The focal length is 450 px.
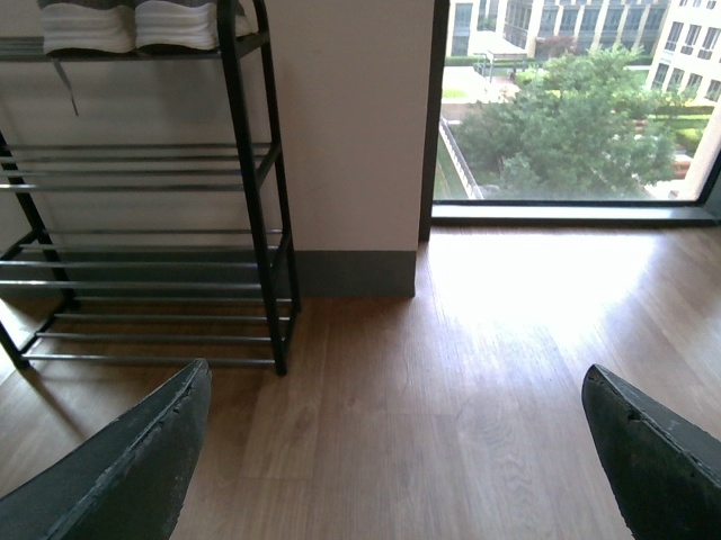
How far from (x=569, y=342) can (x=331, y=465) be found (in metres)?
0.511

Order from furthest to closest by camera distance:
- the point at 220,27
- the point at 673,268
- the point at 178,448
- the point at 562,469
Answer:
the point at 673,268 > the point at 562,469 > the point at 220,27 > the point at 178,448

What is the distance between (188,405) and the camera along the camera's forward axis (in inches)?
3.41

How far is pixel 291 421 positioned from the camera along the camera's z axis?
0.714 m

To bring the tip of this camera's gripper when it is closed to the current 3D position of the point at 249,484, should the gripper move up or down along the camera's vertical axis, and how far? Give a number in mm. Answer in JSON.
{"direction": "down", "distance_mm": 271}

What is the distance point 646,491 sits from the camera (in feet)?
0.261

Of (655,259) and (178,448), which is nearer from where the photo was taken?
(178,448)

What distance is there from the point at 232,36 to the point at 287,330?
52.3 cm

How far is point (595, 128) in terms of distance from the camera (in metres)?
1.134

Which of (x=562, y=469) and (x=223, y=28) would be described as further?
(x=562, y=469)

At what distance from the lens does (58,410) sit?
73.0 centimetres

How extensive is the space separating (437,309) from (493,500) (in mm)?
416

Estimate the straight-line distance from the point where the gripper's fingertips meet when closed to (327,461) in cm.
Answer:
61.3

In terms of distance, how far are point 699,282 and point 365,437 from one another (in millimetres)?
874

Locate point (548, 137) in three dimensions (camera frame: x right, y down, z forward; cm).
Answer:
(48.2, -35.5, 114.9)

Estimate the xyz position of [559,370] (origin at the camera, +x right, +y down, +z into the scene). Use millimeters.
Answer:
(354, 170, 797)

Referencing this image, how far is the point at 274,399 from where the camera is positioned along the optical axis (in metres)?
0.745

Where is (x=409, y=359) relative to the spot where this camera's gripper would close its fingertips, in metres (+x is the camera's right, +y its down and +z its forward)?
(0.082, 0.132, 0.726)

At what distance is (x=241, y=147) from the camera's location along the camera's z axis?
0.534m

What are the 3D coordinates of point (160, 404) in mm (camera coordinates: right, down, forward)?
(-36, 23, 81)

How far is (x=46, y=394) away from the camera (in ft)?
2.481

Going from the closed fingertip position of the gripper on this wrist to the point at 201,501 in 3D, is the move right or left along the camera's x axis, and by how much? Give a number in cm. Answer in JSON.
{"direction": "left", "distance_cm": 22.3}

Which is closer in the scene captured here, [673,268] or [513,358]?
[513,358]

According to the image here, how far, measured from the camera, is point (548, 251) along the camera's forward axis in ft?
3.749

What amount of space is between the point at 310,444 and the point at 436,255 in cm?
60.6

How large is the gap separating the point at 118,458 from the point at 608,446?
0.089 meters

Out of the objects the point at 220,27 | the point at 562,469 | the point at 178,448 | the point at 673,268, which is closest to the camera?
the point at 178,448
